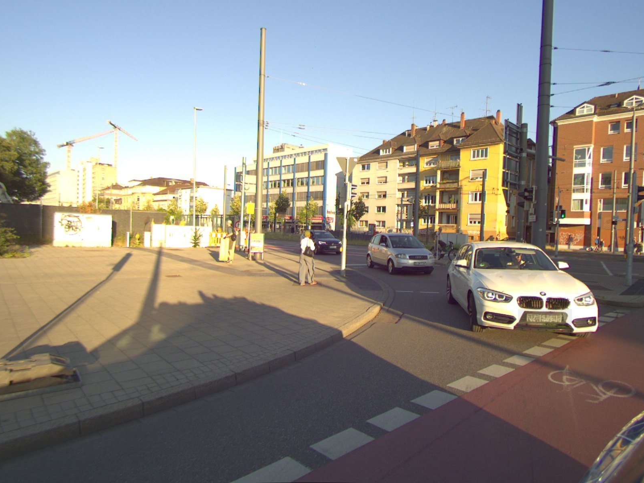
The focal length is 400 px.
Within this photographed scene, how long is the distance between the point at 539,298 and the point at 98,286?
9.50 meters

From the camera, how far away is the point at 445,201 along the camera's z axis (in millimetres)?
66275

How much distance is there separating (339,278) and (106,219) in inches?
643

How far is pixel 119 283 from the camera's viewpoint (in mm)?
10503

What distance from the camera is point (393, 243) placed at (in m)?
16.6

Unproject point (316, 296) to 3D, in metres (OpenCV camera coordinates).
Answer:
(-0.12, 1.22, 9.21)

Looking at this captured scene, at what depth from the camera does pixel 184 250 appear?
881 inches

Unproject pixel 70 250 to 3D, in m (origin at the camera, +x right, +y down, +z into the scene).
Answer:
(-12.24, 0.40, 19.05)

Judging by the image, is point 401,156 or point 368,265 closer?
point 368,265

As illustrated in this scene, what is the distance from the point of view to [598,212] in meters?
52.8

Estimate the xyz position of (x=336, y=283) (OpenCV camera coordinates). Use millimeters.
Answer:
(426, 1211, 12037)

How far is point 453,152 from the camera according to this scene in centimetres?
6796

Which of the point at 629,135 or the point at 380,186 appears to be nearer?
the point at 629,135

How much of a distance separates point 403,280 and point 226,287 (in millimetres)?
5889

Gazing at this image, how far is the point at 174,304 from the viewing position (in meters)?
7.64

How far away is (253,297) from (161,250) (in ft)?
45.1

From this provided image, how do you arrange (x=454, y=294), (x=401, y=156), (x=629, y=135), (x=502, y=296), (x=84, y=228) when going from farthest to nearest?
1. (x=401, y=156)
2. (x=629, y=135)
3. (x=84, y=228)
4. (x=454, y=294)
5. (x=502, y=296)

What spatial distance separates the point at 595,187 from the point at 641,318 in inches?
2150

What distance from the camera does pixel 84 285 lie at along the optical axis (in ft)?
32.0

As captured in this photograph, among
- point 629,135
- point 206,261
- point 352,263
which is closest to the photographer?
point 206,261

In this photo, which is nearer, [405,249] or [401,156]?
[405,249]

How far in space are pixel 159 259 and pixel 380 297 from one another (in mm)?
11204

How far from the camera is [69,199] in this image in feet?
75.8
